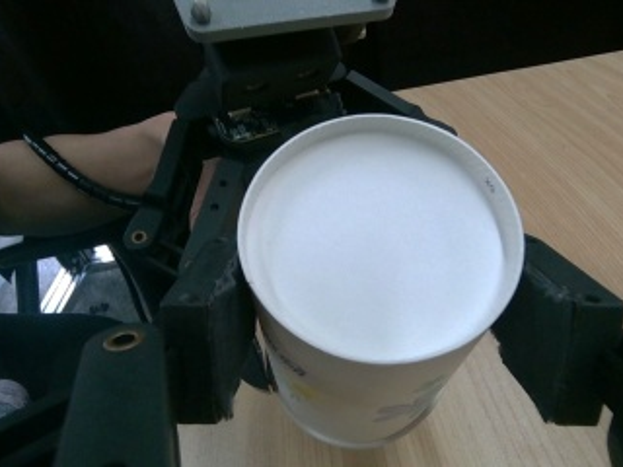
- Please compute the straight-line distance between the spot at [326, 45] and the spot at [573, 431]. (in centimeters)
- 18.7 cm
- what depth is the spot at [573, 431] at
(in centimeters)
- 17.3 cm
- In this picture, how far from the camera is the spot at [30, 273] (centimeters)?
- 119.8 cm
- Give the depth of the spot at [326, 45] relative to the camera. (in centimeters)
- 15.7 cm
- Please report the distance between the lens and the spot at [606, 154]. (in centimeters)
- 32.2 cm
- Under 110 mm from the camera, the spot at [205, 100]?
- no
